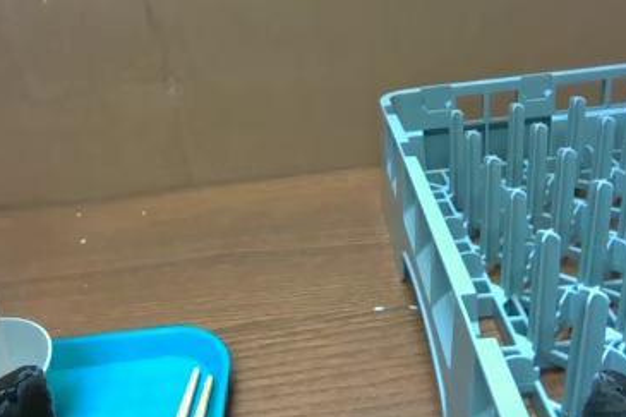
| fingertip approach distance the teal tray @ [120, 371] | 8.6in |
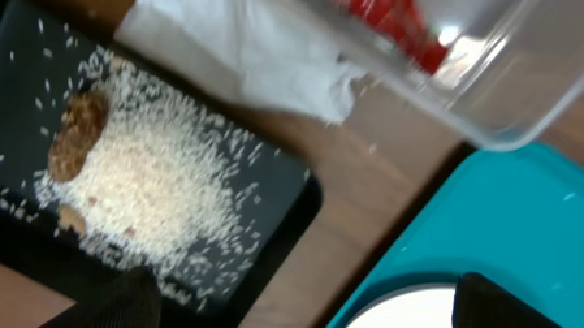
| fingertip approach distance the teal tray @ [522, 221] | 7.8in |
